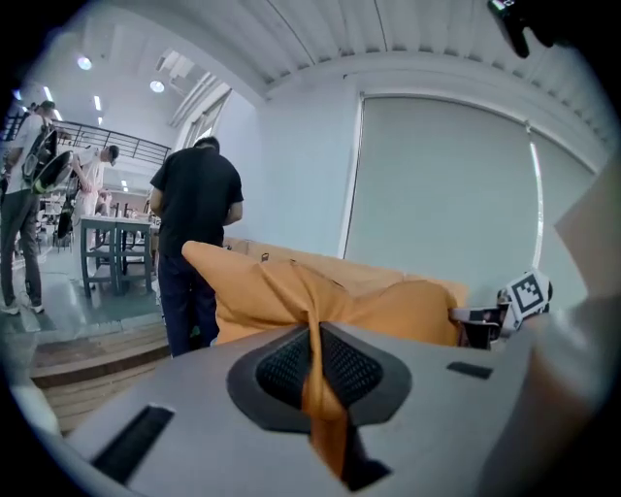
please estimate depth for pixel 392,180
around 941 mm

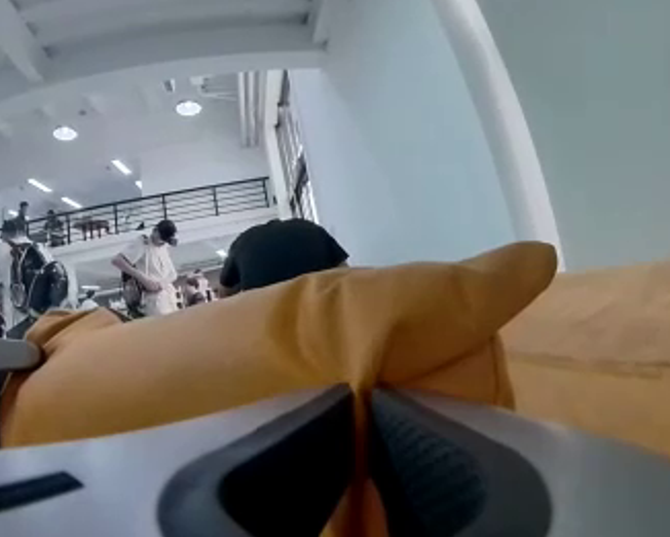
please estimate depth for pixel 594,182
around 654 mm

